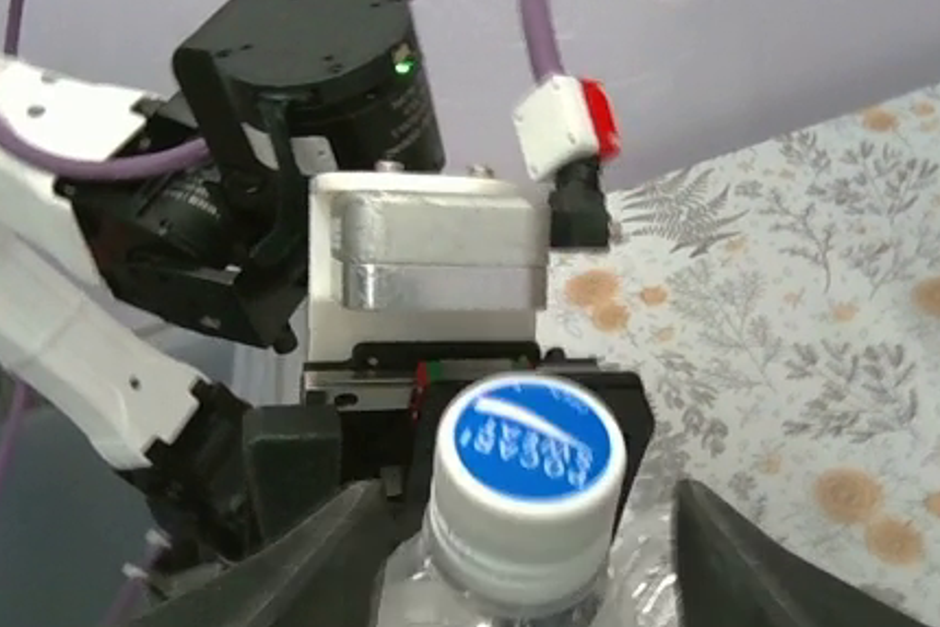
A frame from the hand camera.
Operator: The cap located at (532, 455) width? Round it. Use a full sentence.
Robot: The physical width of the cap located at (532, 455) comes out to 3 centimetres.
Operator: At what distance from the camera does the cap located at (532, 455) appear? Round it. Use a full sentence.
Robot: The range from the camera to the cap located at (532, 455) is 13 centimetres.
